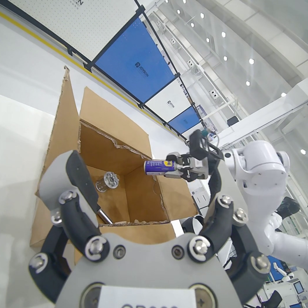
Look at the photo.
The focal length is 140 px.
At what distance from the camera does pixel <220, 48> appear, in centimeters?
648.3 centimeters.
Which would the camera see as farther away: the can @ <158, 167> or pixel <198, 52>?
Pixel <198, 52>.
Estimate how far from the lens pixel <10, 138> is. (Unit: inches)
12.1 inches.
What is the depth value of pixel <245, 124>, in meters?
6.006 meters.
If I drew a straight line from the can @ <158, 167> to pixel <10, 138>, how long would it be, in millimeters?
385 millimeters.
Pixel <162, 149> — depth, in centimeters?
318.2 centimeters.
